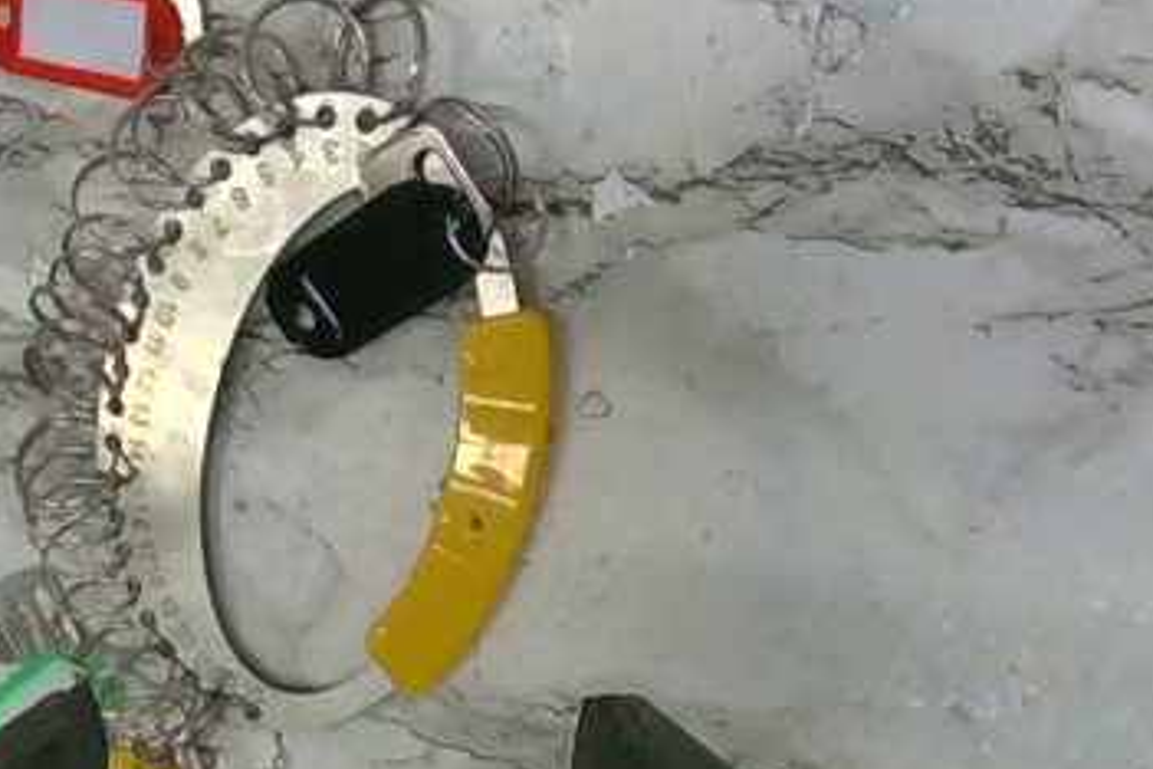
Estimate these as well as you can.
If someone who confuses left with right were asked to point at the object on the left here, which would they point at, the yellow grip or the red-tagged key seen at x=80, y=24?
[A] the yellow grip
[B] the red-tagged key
A
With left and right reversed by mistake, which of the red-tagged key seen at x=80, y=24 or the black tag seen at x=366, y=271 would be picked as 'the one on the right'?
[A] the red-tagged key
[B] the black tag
A
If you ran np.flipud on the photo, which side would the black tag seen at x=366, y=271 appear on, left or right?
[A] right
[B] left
B
